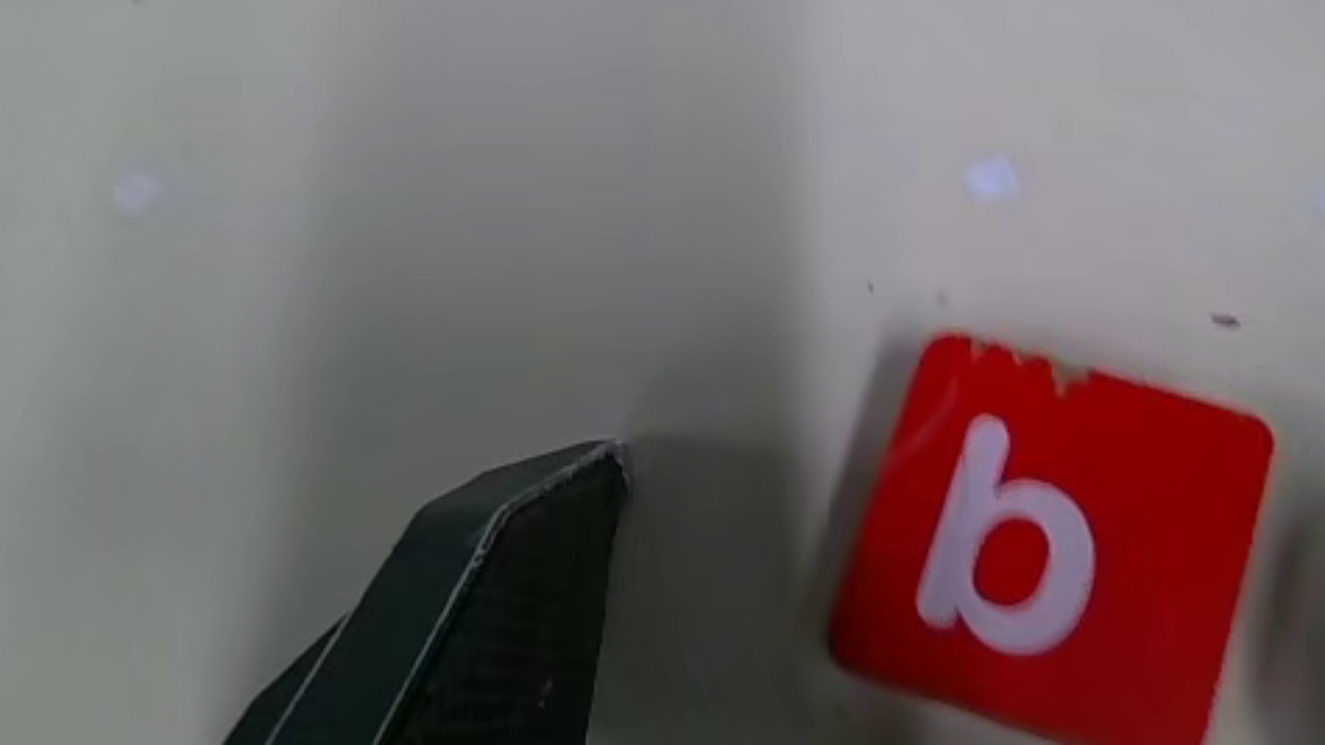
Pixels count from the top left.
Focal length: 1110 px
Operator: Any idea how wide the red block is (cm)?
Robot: Around 3.1 centimeters
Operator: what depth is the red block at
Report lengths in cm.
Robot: Around 9.0 centimeters
